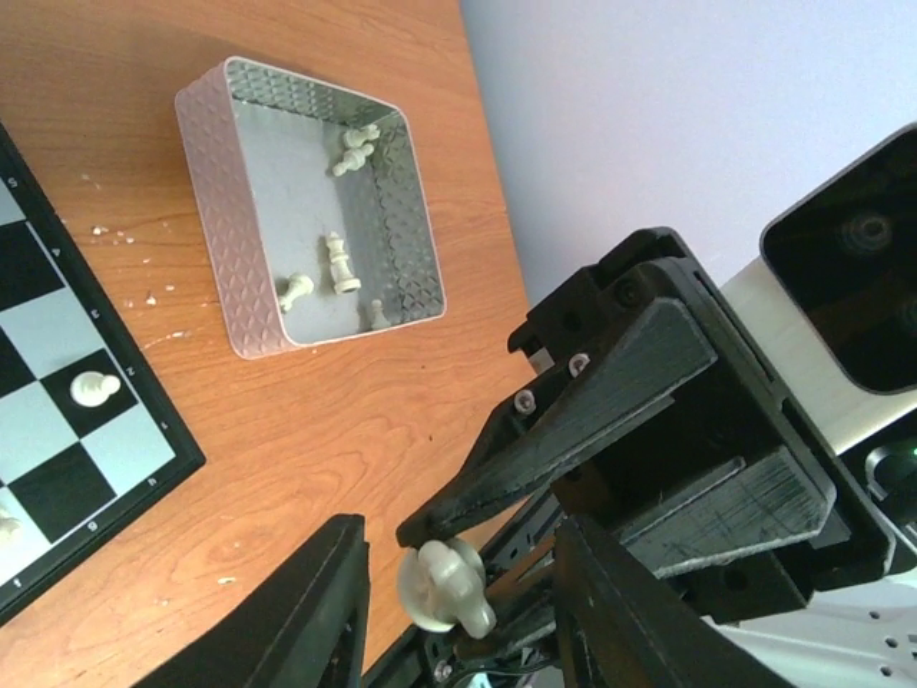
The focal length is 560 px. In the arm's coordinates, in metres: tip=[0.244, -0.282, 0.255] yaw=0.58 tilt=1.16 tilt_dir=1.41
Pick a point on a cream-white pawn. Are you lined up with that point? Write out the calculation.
Cream-white pawn: at (90, 387)
Where the gripper would land if lowered vertically: (456, 550)
Gap right in the picture ≈ 0.027 m, ignoring height (the point only appears left of the landing spot because of the viewpoint)
Gap up in the picture ≈ 0.063 m
Picture right, in the arm's axes = (cos(yaw), sin(yaw)) = (cos(0.58), sin(0.58)) = (0.836, 0.548)
Picture up, in the arm's axes = (-sin(yaw), cos(yaw)) = (-0.548, 0.836)
Move = gap right × picture right + gap up × picture up = 0.027 × (0.836, 0.548) + 0.063 × (-0.548, 0.836) = (-0.012, 0.067) m
New position = tip + move = (0.244, -0.282) + (-0.012, 0.067) = (0.232, -0.215) m
Length of the move = √((-0.012)² + 0.067²) = 0.068 m
Lined up (within 0.02 m)? 0.068 ≥ 0.02, so no
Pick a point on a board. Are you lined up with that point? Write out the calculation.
Board: at (83, 469)
Where the gripper would land if lowered vertically: (456, 550)
Gap right in the picture ≈ 0.035 m, ignoring height (the point only appears left of the landing spot because of the viewpoint)
Gap up in the picture ≈ 0.028 m
Picture right, in the arm's axes = (cos(yaw), sin(yaw)) = (cos(0.58), sin(0.58)) = (0.836, 0.548)
Picture up, in the arm's axes = (-sin(yaw), cos(yaw)) = (-0.548, 0.836)
Move = gap right × picture right + gap up × picture up = 0.035 × (0.836, 0.548) + 0.028 × (-0.548, 0.836) = (0.014, 0.043) m
New position = tip + move = (0.244, -0.282) + (0.014, 0.043) = (0.258, -0.239) m
Length of the move = √(0.014² + 0.043²) = 0.045 m
Lined up (within 0.02 m)? 0.045 ≥ 0.02, so no
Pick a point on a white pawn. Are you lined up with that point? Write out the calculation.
White pawn: at (346, 283)
Where the gripper would land if lowered vertically: (456, 550)
Gap right in the picture ≈ 0.182 m, ignoring height (the point only appears left of the landing spot because of the viewpoint)
Gap up in the picture ≈ 0.171 m
Picture right, in the arm's axes = (cos(yaw), sin(yaw)) = (cos(0.58), sin(0.58)) = (0.836, 0.548)
Picture up, in the arm's axes = (-sin(yaw), cos(yaw)) = (-0.548, 0.836)
Move = gap right × picture right + gap up × picture up = 0.182 × (0.836, 0.548) + 0.171 × (-0.548, 0.836) = (0.058, 0.243) m
New position = tip + move = (0.244, -0.282) + (0.058, 0.243) = (0.302, -0.039) m
Length of the move = √(0.058² + 0.243²) = 0.250 m
Lined up (within 0.02 m)? 0.250 ≥ 0.02, so no
